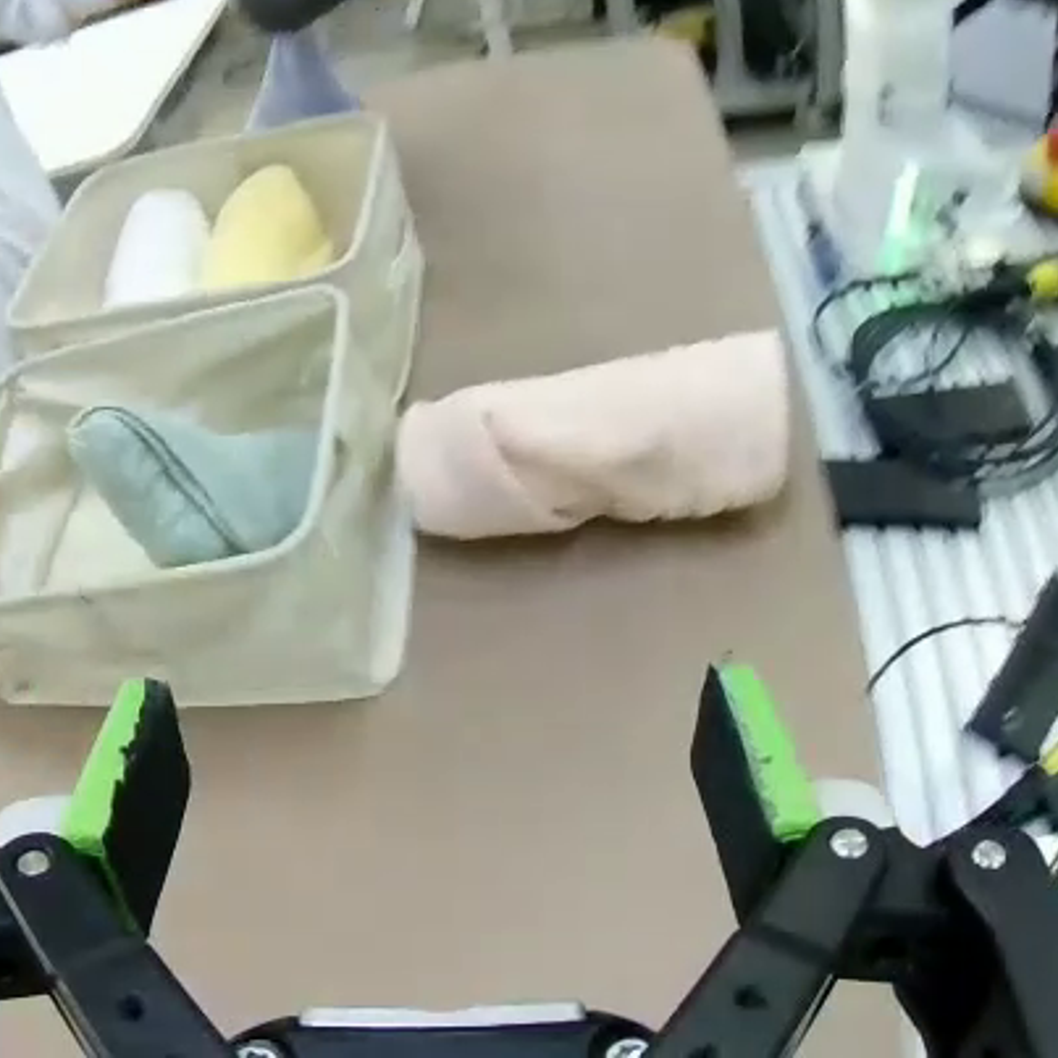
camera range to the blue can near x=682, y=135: not found
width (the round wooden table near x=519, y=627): not found
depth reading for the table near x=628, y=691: 508 millimeters
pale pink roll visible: yes
